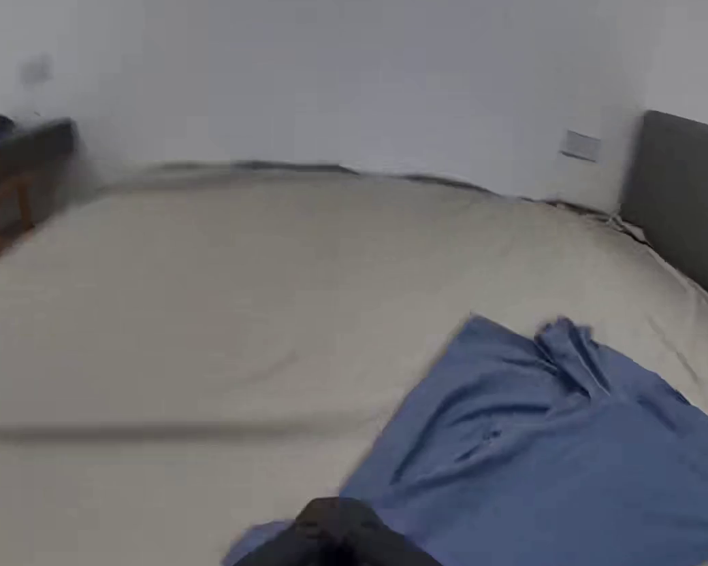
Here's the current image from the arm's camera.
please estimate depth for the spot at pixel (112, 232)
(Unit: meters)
Roughly 0.878 m
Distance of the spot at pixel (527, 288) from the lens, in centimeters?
Roughly 77.8 cm
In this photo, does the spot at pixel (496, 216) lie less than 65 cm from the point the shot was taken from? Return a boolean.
False
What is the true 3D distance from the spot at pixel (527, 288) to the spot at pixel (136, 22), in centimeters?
Roughly 152.4 cm
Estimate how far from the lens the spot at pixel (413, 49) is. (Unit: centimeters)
Roughly 119.2 cm
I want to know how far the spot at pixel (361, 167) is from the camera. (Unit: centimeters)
Roughly 139.6 cm
